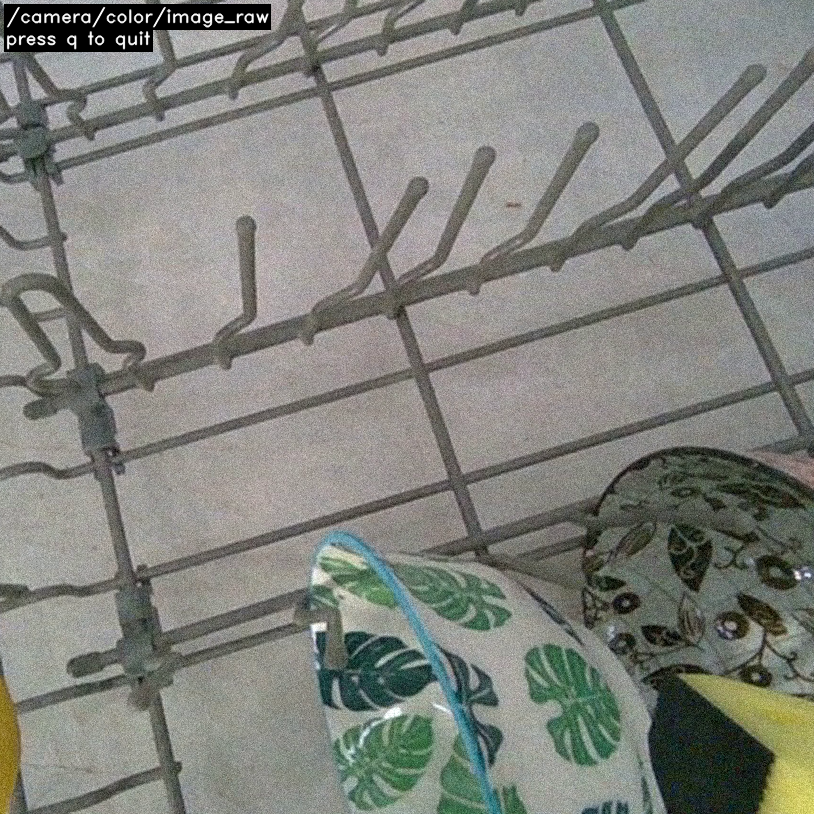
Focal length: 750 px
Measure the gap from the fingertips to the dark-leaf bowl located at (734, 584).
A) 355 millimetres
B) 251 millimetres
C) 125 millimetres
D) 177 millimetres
D
